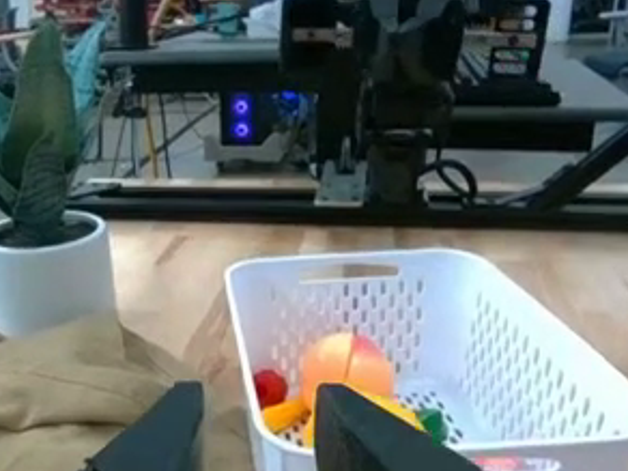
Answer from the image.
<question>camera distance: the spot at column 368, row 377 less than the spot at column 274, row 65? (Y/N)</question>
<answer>Y</answer>
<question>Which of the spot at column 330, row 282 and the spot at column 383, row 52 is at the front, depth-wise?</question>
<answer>Comparing how far the spot at column 330, row 282 and the spot at column 383, row 52 are from the camera, the nearer is the spot at column 330, row 282.</answer>
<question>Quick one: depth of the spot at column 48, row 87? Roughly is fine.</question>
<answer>Looking through the camera, the spot at column 48, row 87 is about 44 cm away.</answer>
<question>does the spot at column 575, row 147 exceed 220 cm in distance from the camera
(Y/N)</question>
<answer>N</answer>
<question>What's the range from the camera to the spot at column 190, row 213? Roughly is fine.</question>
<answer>The camera is separated from the spot at column 190, row 213 by 77 cm.</answer>
